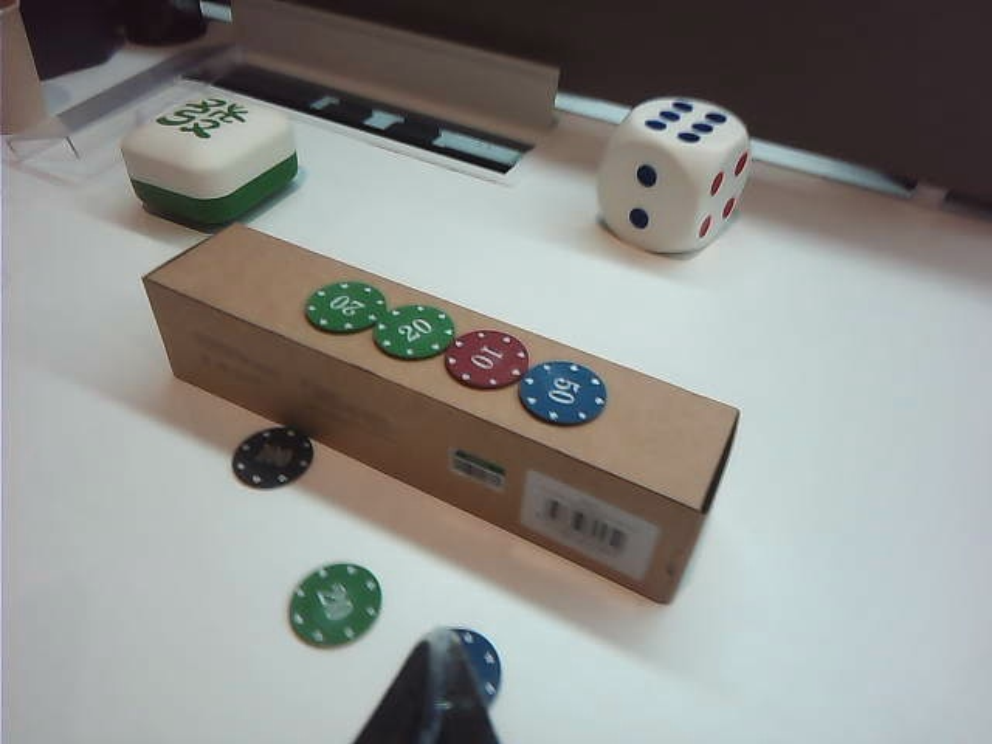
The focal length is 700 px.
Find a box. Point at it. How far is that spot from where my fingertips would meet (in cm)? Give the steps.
Where the fingertips would meet: at (439, 644), depth ≈ 9.6 cm
Box: at (611, 492), depth ≈ 28.4 cm
Forward = object depth − fingertip depth = 28.4 − 9.6 = 18.8 cm
Right of the fingertips ≈ 5.2 cm
Down from the fingertips ≈ 1.2 cm
Total distance = √(forward² + right² + down²) = √(18.8² + 5.2² + 1.2²) = 19.5 cm
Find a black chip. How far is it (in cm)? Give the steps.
Pixel: (273, 458)
Edges: (233, 458), (310, 458)
Size in the image = 310 − 233 = 77 px
Actual size ≈ 3.8 cm
Depth = focal length × actual size ÷ size in the image = 700 × 3.8 ÷ 77 = 34.5 cm
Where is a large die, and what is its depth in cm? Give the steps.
Pixel: (673, 171)
Edges: (648, 248), (697, 101)
Size in the image = √((697 − 648)² + (248 − 101)²) = 155 px
Actual size ≈ 10.8 cm
Depth = focal length × actual size ÷ size in the image = 700 × 10.8 ÷ 155 = 48.8 cm
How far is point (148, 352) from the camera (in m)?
0.408
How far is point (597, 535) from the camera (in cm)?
30.3
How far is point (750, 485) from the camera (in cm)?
36.2
